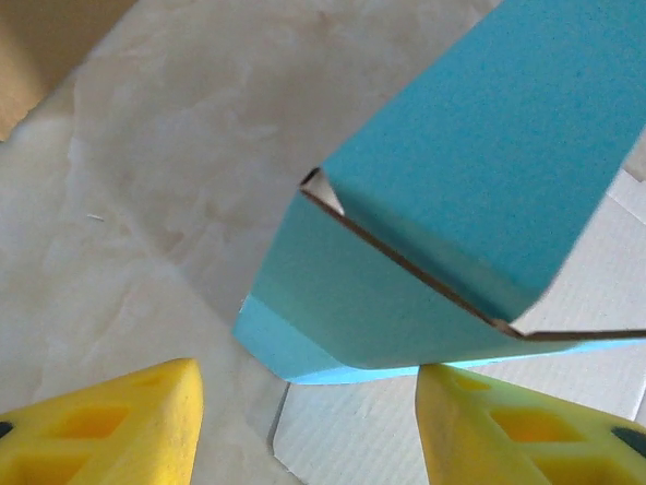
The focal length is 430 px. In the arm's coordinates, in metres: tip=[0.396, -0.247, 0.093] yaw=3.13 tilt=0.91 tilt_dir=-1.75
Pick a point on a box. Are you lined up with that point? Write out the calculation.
Box: at (478, 157)
Going straight down, the gripper lands at: (266, 401)
Error right in the picture ≈ 0.008 m
Error up in the picture ≈ 0.021 m
Picture right, in the arm's axes = (cos(yaw), sin(yaw)) = (cos(3.13), sin(3.13)) = (-1.000, 0.012)
Picture up, in the arm's axes = (-sin(yaw), cos(yaw)) = (-0.012, -1.000)
Move = error right × picture right + error up × picture up = 0.008 × (-1.000, 0.012) + 0.021 × (-0.012, -1.000) = (-0.008, -0.021) m
Target = tip + move = (0.396, -0.247) + (-0.008, -0.021) = (0.388, -0.268) m
Distance to move = √((-0.008)² + (-0.021)²) = 0.022 m
Lined up (within 0.02 m)? 0.022 ≥ 0.02, so no
